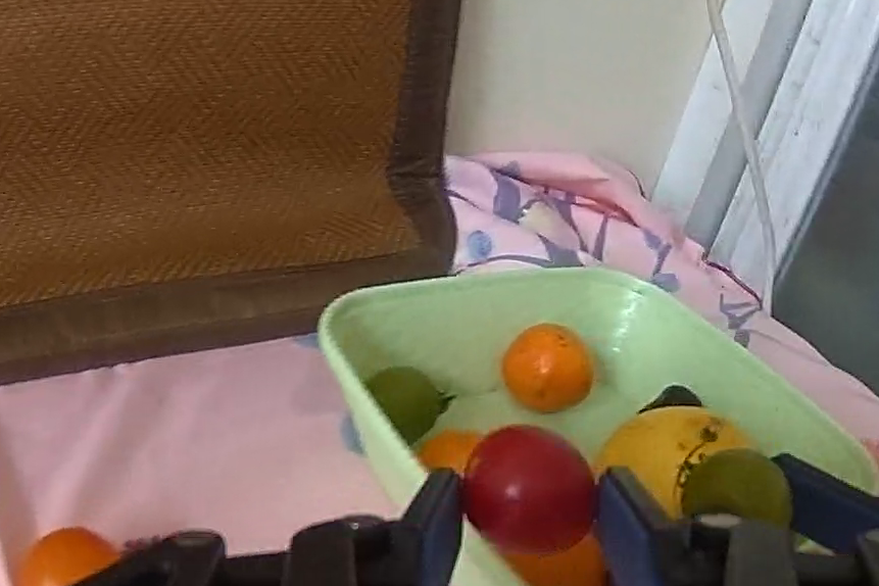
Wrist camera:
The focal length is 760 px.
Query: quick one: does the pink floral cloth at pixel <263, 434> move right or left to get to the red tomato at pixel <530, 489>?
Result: Right
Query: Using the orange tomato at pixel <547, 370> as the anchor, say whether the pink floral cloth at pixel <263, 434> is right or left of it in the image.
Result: Left
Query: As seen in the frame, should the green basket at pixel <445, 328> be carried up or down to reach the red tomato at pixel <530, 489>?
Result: Down
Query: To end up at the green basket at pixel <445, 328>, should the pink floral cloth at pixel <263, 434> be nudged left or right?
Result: Right
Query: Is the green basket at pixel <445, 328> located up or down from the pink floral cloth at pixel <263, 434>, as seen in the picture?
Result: Up
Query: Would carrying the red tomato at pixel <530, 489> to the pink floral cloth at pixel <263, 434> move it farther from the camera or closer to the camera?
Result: Farther
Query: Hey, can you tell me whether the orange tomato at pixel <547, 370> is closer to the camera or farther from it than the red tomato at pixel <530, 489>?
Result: Farther
